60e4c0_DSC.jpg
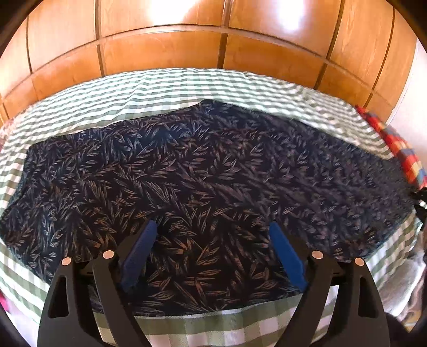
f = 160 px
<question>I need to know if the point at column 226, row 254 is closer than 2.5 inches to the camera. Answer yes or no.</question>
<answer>no</answer>
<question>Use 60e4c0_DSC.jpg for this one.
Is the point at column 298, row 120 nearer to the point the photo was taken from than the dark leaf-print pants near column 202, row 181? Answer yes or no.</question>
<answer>no</answer>
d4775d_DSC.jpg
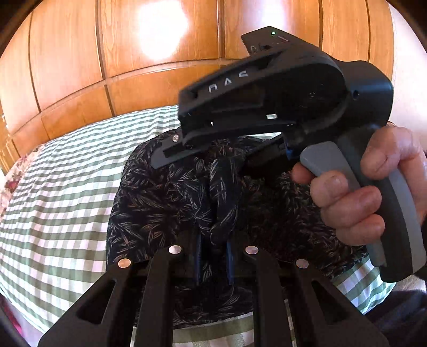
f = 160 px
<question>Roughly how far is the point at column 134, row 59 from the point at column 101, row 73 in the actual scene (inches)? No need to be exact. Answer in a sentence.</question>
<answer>The point at column 101, row 73 lies at a distance from the point at column 134, row 59 of about 5 inches.</answer>
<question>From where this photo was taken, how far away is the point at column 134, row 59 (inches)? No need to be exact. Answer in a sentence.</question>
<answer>The estimated depth of the point at column 134, row 59 from the camera is 15 inches.</answer>
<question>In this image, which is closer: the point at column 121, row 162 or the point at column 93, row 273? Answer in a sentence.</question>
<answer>Of the point at column 121, row 162 and the point at column 93, row 273, the one in front from the camera's view is the point at column 93, row 273.</answer>
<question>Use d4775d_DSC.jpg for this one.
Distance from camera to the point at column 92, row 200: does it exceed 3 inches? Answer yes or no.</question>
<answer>yes</answer>
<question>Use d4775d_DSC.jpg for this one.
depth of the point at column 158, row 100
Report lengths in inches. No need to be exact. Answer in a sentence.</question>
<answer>The point at column 158, row 100 appears at a camera distance of 19 inches.</answer>
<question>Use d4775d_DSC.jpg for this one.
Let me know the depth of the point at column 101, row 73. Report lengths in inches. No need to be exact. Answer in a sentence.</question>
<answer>The distance from the camera to the point at column 101, row 73 is 15 inches.</answer>
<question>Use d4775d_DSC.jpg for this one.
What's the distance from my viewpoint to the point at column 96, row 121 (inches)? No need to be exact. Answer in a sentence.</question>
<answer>In camera coordinates, the point at column 96, row 121 has a depth of 19 inches.</answer>
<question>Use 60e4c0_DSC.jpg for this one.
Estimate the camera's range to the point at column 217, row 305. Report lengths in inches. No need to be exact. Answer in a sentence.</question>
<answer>The depth of the point at column 217, row 305 is 3 inches.</answer>
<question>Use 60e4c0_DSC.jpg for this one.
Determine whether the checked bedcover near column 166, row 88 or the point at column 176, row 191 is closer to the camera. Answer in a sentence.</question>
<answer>Depth-wise, of the checked bedcover near column 166, row 88 and the point at column 176, row 191, the nearer is the point at column 176, row 191.</answer>
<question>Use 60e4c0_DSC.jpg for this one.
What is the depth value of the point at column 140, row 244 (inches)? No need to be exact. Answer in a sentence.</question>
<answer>Relative to the camera, the point at column 140, row 244 sits at a depth of 3 inches.</answer>
